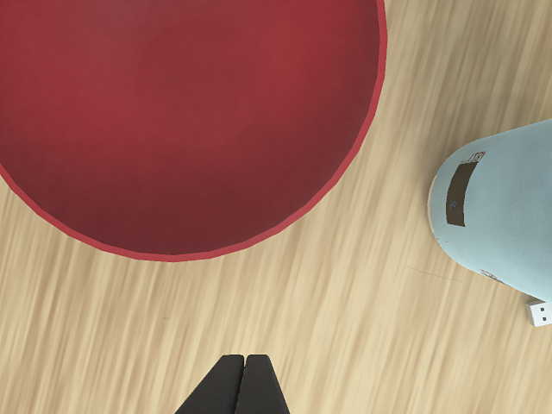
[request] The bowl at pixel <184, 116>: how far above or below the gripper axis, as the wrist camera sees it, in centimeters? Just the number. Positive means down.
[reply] -8
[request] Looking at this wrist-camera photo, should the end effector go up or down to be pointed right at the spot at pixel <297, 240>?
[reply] up
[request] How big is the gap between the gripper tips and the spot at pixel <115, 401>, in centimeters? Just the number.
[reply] 16
